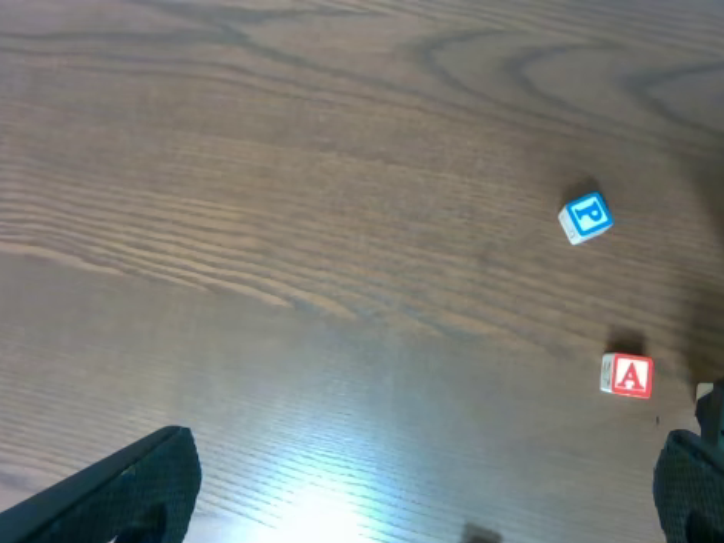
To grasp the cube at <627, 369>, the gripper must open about 37 millimeters.
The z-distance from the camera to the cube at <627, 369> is 376 millimeters.
